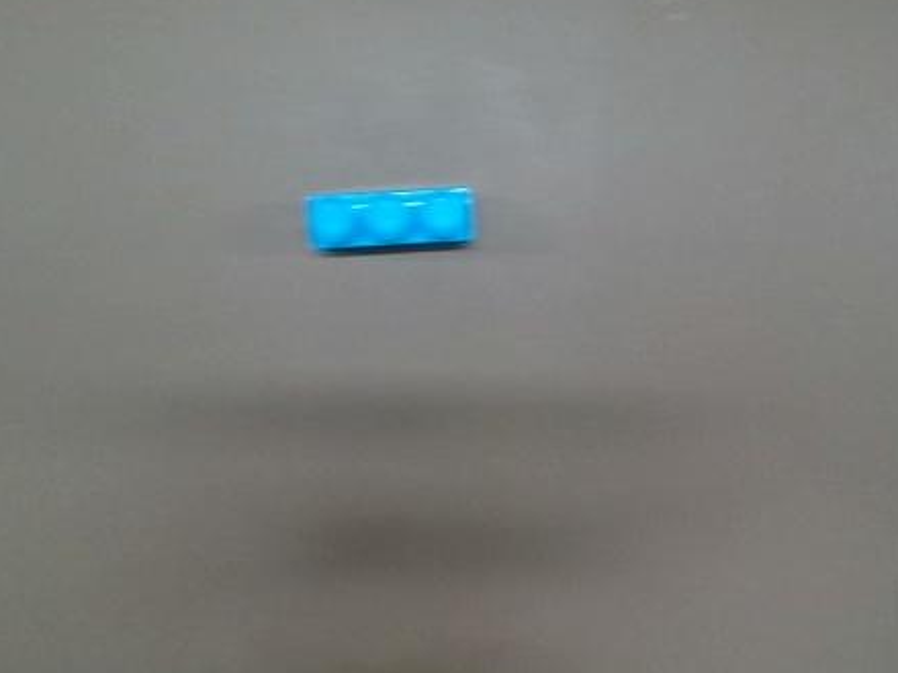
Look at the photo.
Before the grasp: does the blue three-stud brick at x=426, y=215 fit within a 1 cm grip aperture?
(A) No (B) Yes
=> A
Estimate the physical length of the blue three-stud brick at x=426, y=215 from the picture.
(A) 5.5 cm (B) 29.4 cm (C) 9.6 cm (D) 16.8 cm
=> C
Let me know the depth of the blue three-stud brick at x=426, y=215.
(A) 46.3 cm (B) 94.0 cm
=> A
